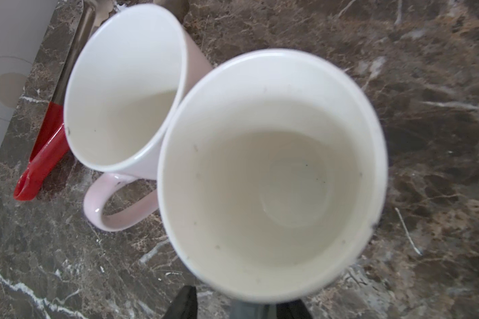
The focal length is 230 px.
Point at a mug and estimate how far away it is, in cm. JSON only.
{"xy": [140, 64], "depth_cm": 13.7}
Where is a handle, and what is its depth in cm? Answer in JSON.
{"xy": [109, 183], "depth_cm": 12.3}
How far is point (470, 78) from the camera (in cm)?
14.3
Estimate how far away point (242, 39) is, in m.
0.214
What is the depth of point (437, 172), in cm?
14.1
